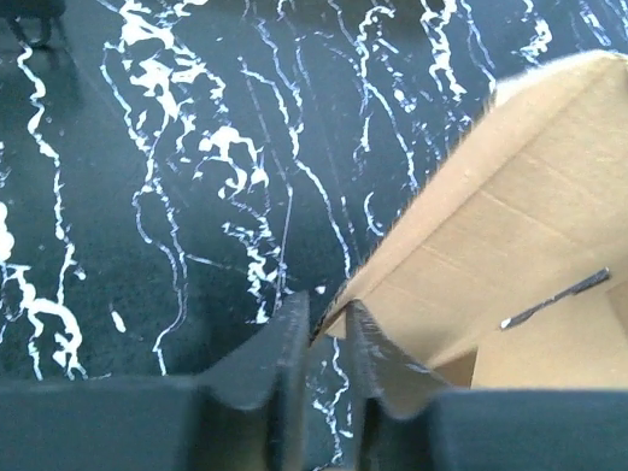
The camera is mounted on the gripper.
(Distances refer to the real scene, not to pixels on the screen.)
The vector from point 344,54 to point 584,31 has a length of 293 millimeters.
For point 291,157 versus point 603,140, closer to the camera is point 603,140.
Of point 383,5 and point 329,182, the one sitting further away is point 383,5.
The camera sees point 584,31 at a depth of 463 millimeters.
The distance from point 603,140 to point 291,157 is 186 millimeters.
